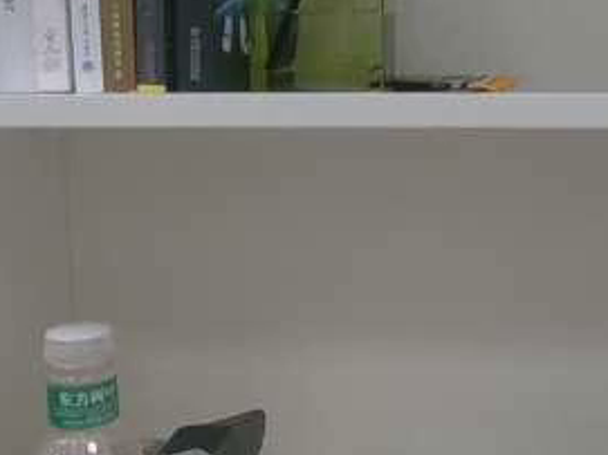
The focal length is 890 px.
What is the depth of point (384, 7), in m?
0.58
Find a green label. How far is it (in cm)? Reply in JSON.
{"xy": [77, 404], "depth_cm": 52.9}
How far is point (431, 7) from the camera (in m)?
0.70
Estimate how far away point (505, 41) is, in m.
0.70
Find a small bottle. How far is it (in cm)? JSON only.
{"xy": [321, 1], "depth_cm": 57.5}
